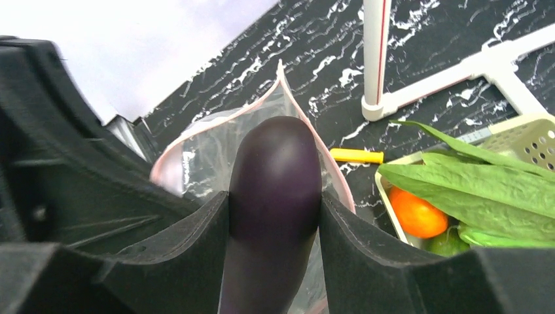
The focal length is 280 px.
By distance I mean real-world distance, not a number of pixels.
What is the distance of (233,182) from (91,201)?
0.06 meters

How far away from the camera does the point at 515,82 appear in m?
0.40

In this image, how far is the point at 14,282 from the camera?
0.101 feet

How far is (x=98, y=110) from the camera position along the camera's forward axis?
0.59m

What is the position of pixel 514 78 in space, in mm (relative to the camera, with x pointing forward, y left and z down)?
(401, -337, -117)

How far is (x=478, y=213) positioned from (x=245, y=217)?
0.26 metres

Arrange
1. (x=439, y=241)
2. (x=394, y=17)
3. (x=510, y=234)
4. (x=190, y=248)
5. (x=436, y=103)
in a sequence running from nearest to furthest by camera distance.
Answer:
(x=190, y=248)
(x=510, y=234)
(x=439, y=241)
(x=436, y=103)
(x=394, y=17)

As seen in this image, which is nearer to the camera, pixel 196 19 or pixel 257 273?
pixel 257 273

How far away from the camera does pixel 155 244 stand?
0.08 metres

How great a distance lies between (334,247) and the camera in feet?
0.33

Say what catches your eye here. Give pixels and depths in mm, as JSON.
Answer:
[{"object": "yellow stick", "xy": [357, 156], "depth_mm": 439}, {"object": "dark-purple eggplant", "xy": [275, 177], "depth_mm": 119}]

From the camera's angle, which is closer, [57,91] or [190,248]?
[190,248]

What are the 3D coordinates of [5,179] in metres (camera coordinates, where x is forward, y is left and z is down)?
(0.095, 0.092, 0.007)

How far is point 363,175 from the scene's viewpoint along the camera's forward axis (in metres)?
0.44

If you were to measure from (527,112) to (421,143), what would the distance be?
0.14 meters

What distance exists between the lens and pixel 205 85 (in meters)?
0.60

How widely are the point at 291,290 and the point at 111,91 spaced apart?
0.59m

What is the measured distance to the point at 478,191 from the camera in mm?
272
